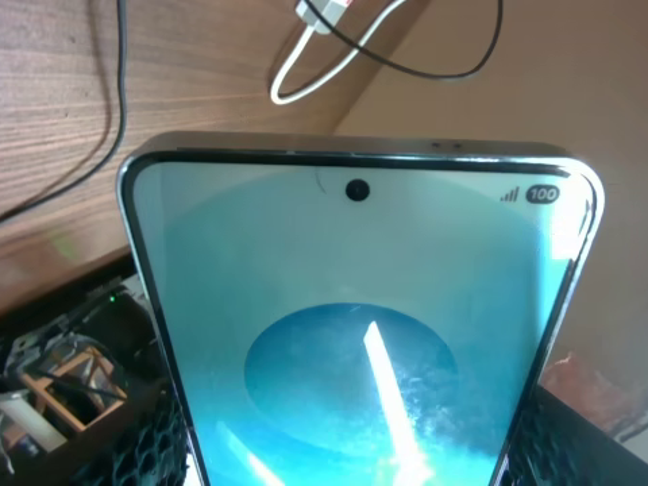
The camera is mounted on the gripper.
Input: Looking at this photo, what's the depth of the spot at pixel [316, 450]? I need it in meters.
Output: Roughly 0.093 m from the viewpoint.
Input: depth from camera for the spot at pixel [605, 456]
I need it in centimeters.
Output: Its depth is about 5.9 cm.
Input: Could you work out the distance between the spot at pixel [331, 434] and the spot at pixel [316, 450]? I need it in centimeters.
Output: Approximately 0.6 cm.
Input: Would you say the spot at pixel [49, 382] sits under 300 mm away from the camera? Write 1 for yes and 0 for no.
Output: 0
